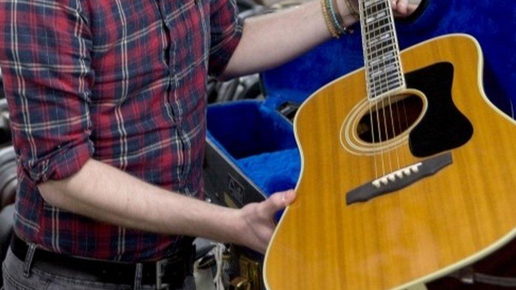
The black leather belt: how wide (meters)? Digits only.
0.04

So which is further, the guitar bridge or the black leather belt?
black leather belt

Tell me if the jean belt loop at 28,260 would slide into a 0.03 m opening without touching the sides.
Yes.

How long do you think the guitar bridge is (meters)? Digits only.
0.16

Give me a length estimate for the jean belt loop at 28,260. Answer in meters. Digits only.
0.06

